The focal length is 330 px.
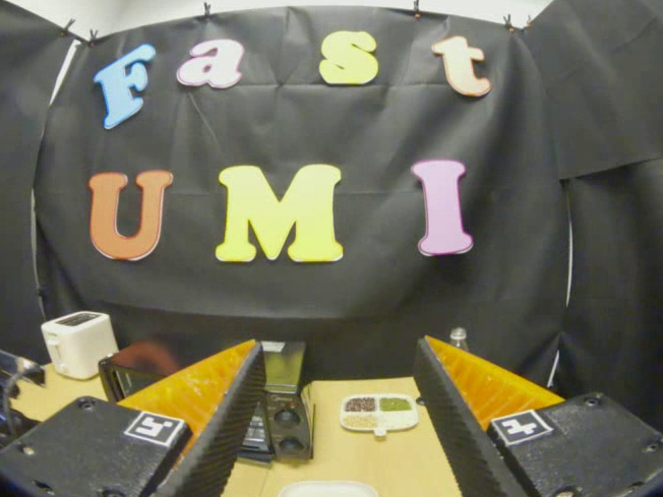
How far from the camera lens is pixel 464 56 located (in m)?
0.921

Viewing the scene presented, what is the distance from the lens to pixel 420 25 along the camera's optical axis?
3.081 feet

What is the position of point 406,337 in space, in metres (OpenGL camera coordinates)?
(0.208, -0.289, -0.870)

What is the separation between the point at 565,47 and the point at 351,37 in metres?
0.780

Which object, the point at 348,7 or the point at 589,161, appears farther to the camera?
the point at 348,7

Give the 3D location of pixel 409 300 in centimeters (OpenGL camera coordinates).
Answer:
(21.5, -16.7, -88.1)

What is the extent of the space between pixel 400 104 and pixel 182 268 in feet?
2.856

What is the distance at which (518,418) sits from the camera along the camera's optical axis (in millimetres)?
69

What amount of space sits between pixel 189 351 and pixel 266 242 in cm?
43.4

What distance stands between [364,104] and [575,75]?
73.3cm

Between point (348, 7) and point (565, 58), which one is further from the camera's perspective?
point (348, 7)

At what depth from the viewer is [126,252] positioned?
840 millimetres

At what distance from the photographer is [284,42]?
91.7 cm

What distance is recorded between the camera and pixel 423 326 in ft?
2.872

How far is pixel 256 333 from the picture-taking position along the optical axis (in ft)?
2.786

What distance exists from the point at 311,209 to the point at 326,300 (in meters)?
0.287

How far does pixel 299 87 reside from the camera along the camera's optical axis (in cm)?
92.2

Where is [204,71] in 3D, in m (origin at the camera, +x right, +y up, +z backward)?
(-0.442, 0.676, -0.900)

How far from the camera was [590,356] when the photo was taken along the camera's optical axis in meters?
0.683

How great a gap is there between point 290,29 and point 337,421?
135.5cm
